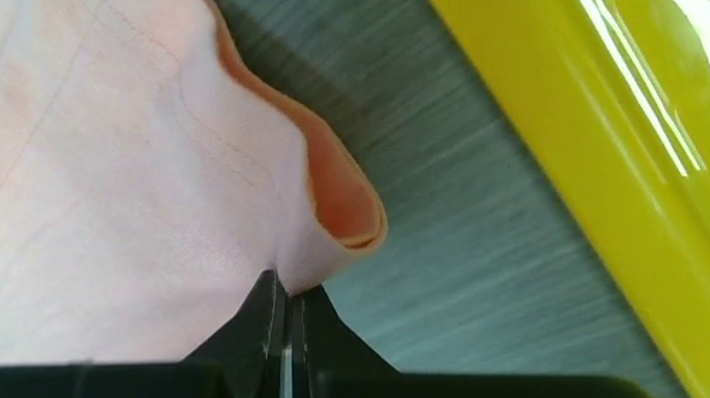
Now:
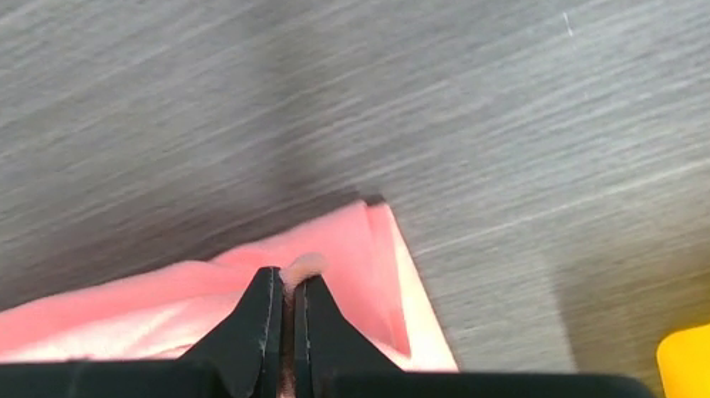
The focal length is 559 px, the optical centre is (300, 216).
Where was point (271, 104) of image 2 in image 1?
out of view
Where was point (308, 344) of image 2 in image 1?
on the gripper
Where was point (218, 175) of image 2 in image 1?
out of view
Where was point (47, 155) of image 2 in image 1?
out of view
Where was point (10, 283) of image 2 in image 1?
out of view
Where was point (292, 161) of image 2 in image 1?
out of view
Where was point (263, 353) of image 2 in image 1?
on the gripper
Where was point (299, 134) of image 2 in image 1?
out of view
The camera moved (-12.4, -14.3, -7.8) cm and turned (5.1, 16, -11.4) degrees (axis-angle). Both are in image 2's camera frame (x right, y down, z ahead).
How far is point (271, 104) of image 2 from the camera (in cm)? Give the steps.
In image 1: out of view, so can't triangulate
Depth by eye ≈ 18.4 cm
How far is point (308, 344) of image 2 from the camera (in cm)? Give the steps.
In image 1: it moves with the camera, so can't triangulate
Depth by eye ≈ 9.4 cm
